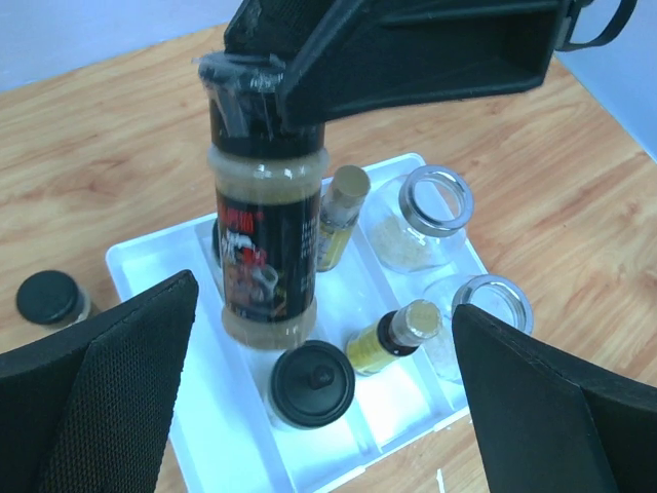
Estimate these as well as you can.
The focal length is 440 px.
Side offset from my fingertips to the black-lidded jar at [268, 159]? Left 1.7 cm
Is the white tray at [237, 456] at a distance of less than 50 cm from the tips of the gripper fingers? Yes
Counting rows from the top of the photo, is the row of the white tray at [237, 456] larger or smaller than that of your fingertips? Larger
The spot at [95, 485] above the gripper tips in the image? No
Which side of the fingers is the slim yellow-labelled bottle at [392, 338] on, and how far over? Right 5.0 cm
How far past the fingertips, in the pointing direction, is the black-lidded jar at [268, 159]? 2.5 cm
